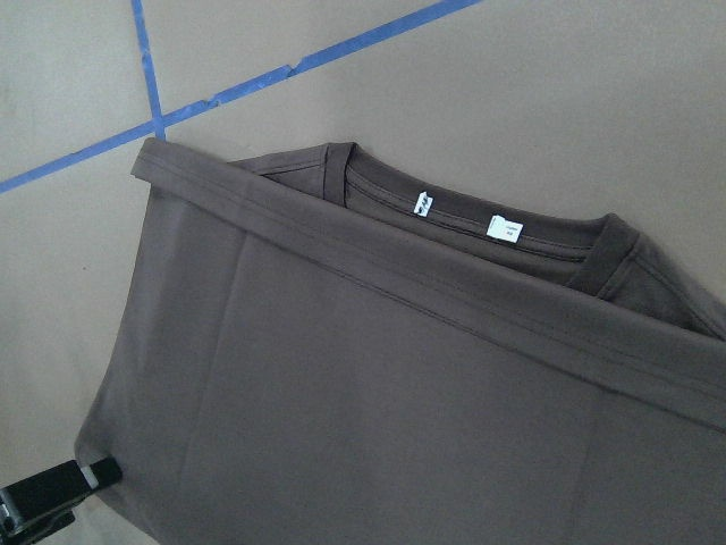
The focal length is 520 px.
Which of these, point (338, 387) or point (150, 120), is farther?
point (150, 120)

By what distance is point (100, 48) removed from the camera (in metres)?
0.45

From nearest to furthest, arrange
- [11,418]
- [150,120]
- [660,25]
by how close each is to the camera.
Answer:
[660,25], [150,120], [11,418]

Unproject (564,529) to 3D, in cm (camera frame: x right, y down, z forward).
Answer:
(11.6, 15.0, 30.4)

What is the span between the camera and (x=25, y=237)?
1.596 feet

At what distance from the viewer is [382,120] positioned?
349 millimetres

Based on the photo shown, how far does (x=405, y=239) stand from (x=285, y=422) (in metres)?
0.16

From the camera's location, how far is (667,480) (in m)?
0.28

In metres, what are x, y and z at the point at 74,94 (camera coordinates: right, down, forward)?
(-0.255, -0.154, 0.459)

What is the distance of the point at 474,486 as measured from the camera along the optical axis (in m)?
0.33

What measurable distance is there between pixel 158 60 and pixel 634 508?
45.5 centimetres

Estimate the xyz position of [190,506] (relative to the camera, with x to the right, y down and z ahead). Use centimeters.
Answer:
(-13.6, 18.4, 40.9)

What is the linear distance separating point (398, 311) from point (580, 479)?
14.4cm

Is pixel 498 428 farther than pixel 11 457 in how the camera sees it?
No

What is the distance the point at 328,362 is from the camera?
1.192ft

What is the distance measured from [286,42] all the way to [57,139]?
24.2cm

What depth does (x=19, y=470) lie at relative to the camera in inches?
19.50

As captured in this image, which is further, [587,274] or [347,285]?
[347,285]

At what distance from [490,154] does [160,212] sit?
26.2 cm

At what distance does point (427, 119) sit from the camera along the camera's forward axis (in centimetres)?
33.8

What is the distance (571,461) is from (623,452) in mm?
29

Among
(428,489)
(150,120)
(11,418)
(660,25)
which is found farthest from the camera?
(11,418)

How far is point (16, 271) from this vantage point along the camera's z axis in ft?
1.61
